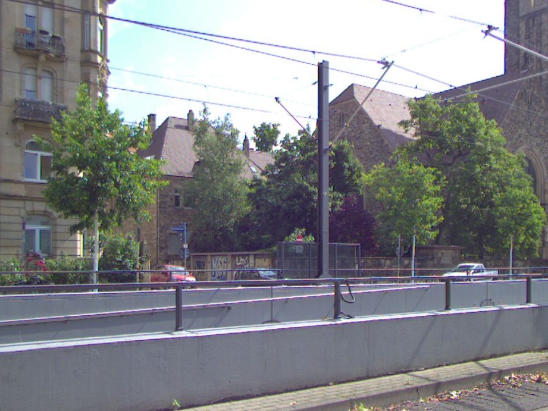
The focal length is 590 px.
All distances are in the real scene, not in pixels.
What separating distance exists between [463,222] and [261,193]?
19.5 metres

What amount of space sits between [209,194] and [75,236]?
19.3m

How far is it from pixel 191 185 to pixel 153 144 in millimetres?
9888

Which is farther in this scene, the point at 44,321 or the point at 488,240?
the point at 488,240

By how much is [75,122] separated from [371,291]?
12465 millimetres

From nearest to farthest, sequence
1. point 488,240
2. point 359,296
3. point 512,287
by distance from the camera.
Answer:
point 359,296, point 512,287, point 488,240

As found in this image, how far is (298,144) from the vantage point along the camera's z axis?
46.7 m

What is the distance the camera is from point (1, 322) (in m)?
11.5

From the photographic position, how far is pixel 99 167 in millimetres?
20911

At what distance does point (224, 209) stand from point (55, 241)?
22020 millimetres

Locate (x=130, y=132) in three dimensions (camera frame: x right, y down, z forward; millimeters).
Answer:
(-5371, -2582, 22036)

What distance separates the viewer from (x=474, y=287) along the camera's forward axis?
21438 millimetres

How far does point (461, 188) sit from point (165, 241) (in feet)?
86.3

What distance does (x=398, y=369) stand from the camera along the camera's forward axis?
689 centimetres

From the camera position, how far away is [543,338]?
29.3 feet

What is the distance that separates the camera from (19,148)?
30.1 m

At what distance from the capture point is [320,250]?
55.8ft

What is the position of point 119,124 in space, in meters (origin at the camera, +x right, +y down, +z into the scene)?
(-6.13, -3.04, 23.36)

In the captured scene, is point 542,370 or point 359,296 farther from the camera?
point 359,296

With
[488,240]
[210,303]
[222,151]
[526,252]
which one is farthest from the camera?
[526,252]

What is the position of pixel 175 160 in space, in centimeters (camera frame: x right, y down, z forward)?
(-954, -409, 5667)

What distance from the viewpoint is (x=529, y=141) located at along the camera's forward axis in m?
61.9

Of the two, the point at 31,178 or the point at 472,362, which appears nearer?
the point at 472,362
